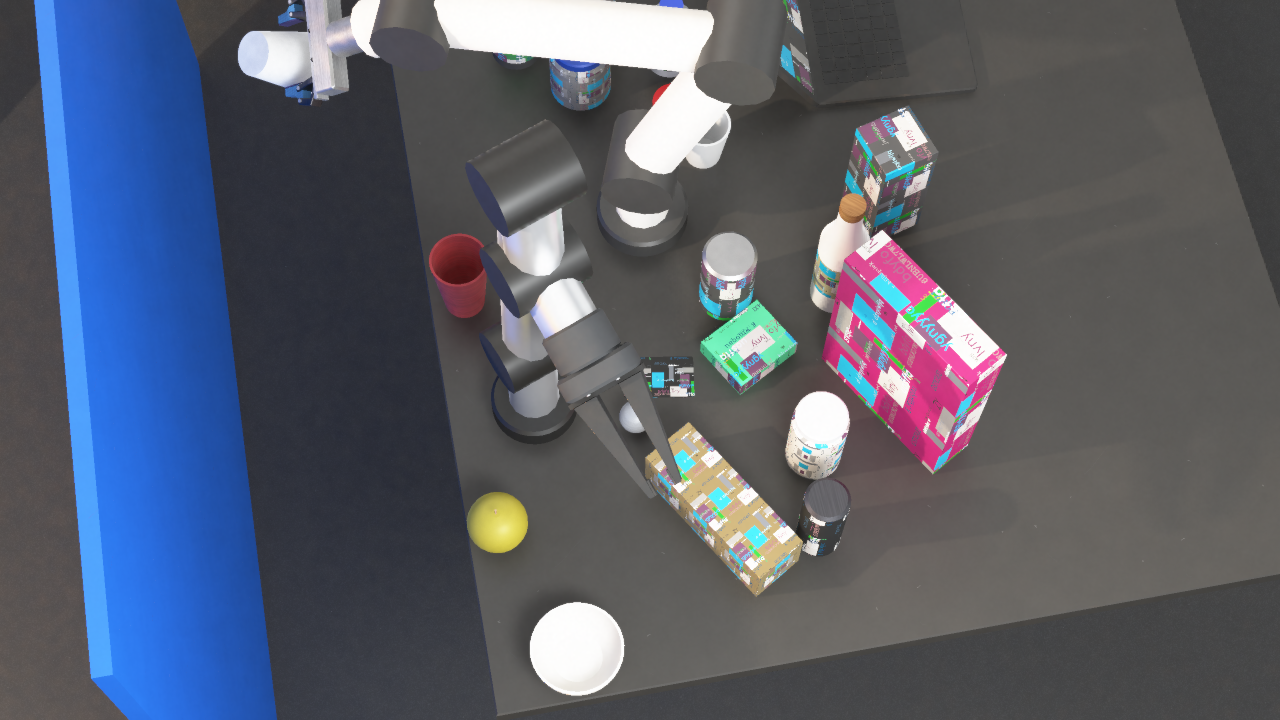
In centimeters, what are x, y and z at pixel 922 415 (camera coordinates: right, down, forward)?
(32.7, 6.4, 237.6)

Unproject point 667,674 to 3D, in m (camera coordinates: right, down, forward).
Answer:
(0.032, 0.362, 2.367)

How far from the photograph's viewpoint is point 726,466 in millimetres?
2392

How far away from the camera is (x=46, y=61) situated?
215.9cm

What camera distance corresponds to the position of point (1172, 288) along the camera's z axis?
8.431ft

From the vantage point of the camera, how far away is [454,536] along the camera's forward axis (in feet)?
10.500

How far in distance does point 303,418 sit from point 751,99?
131.2 cm

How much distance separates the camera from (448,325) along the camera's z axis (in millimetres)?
2539

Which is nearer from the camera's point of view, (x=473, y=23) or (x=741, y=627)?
(x=473, y=23)

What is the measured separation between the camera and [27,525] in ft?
10.500

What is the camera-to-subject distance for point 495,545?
237.8 cm

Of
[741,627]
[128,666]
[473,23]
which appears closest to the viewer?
[128,666]

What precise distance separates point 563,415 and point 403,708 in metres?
0.827

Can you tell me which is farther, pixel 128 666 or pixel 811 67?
pixel 811 67

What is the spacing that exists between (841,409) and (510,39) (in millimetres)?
566

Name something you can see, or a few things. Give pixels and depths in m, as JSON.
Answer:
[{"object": "bowl", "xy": [577, 648], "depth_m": 2.374}, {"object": "card", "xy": [669, 376], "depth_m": 2.514}]

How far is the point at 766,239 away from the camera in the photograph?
2.591 metres

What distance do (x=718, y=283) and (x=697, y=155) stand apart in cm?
21.9
